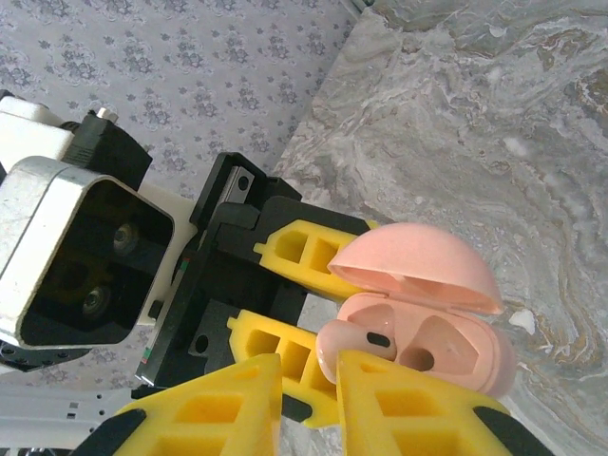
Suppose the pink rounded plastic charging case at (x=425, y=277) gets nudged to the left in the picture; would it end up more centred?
Yes.
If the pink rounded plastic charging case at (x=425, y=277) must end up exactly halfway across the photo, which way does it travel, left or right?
Left.
